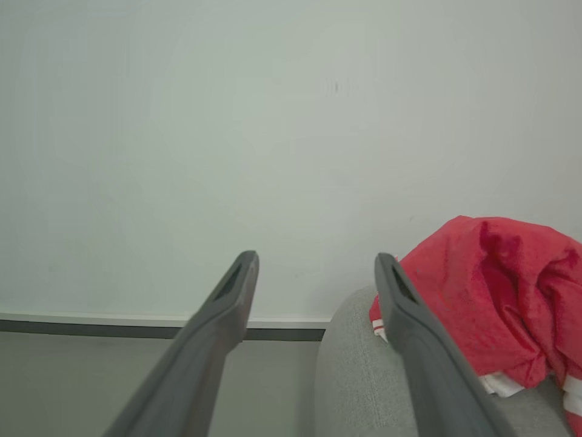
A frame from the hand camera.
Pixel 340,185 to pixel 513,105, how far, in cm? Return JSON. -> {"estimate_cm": 36.3}
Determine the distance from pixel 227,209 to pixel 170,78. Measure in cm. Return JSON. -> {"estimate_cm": 25.1}
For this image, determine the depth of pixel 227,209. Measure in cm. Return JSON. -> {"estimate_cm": 62.7}
